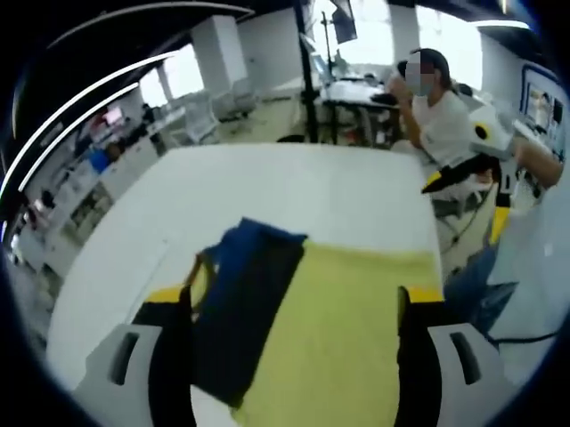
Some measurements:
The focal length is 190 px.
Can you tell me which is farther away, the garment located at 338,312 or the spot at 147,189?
The spot at 147,189

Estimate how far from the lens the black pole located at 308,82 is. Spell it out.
Sixty-four centimetres

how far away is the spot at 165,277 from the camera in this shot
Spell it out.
Thirty-two centimetres

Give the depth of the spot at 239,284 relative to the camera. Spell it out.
Thirty centimetres

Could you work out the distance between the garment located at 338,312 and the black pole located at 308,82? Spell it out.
Seventy-eight centimetres

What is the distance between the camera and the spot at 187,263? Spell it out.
Thirty-four centimetres

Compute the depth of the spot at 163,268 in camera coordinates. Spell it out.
Thirty-four centimetres

